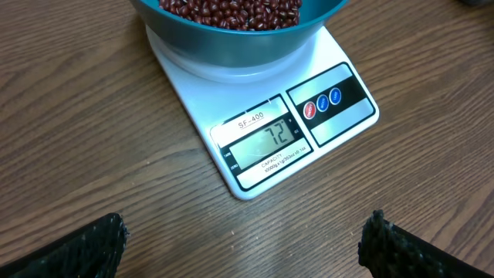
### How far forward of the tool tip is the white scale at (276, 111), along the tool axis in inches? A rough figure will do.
About 5 inches

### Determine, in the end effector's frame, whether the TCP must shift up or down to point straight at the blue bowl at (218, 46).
Up

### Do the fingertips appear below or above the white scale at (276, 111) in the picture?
Below

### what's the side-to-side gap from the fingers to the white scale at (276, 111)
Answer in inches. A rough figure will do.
1 inch to the right

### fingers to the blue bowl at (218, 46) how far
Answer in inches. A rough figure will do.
About 4 inches

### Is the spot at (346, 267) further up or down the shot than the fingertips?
Down

